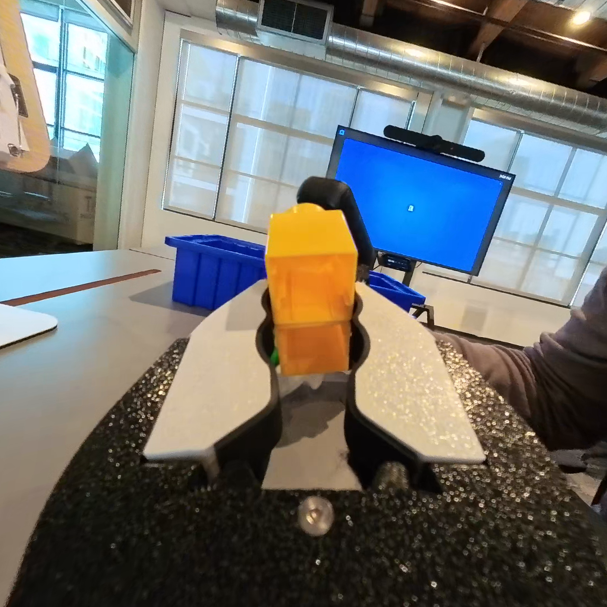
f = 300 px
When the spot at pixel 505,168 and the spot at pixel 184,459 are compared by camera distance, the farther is the spot at pixel 505,168.
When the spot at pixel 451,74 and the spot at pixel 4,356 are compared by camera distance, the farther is the spot at pixel 451,74.
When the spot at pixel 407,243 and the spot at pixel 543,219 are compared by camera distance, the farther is the spot at pixel 543,219.
